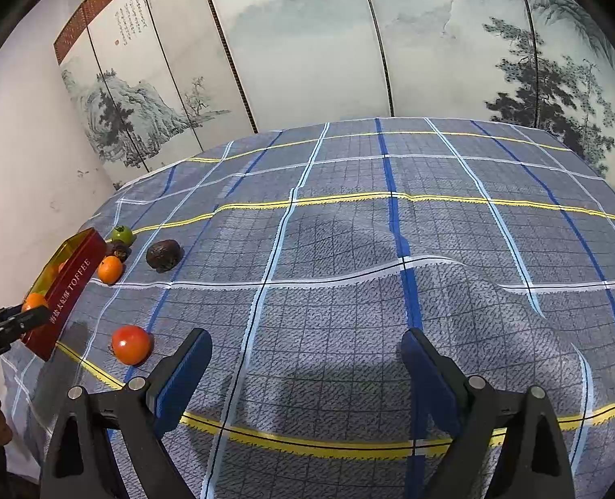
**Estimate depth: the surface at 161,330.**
Around 6.8 in.

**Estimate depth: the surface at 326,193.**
Around 10.3 in.

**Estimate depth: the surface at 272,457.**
Around 3.7 in.

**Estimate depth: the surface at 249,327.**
Around 6.3 in.

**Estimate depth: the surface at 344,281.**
Around 6.7 in.

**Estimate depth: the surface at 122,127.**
Around 43.2 in.

